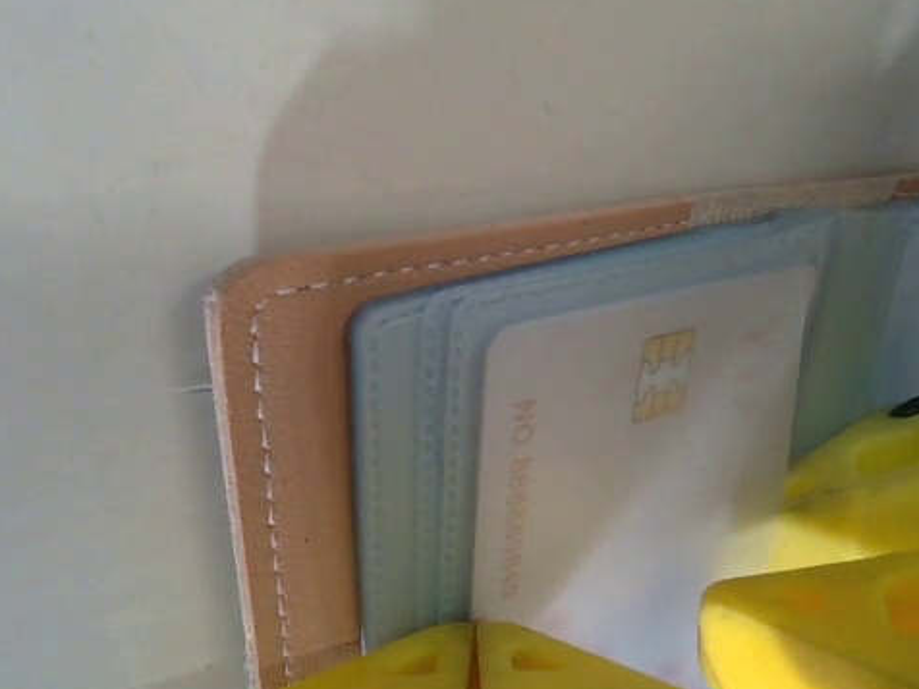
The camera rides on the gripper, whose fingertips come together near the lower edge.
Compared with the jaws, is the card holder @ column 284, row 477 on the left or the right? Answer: left
